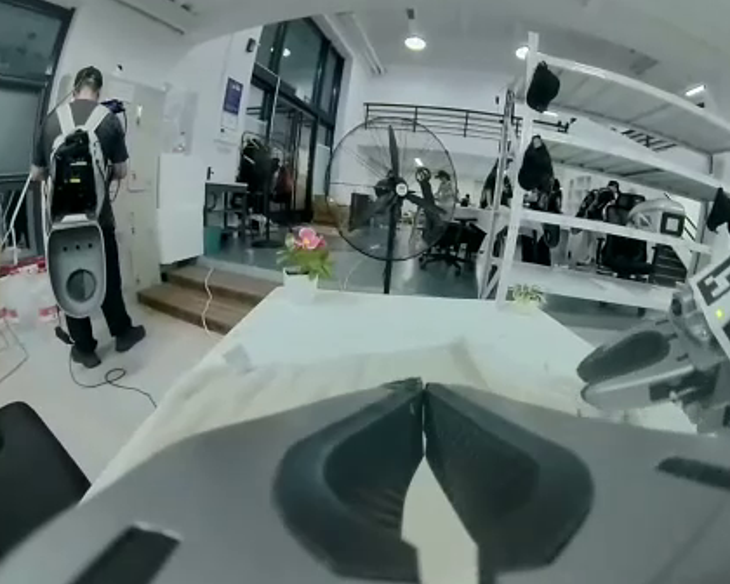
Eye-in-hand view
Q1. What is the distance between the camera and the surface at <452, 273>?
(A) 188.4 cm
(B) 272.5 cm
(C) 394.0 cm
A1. B

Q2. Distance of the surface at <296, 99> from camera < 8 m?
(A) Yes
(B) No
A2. A

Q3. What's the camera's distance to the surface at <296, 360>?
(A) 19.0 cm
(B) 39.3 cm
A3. B

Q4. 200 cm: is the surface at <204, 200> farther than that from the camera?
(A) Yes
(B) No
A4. A

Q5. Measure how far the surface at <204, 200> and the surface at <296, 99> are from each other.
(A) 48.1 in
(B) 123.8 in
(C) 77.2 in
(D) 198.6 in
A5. B

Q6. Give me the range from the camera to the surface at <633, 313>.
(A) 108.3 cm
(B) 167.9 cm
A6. B

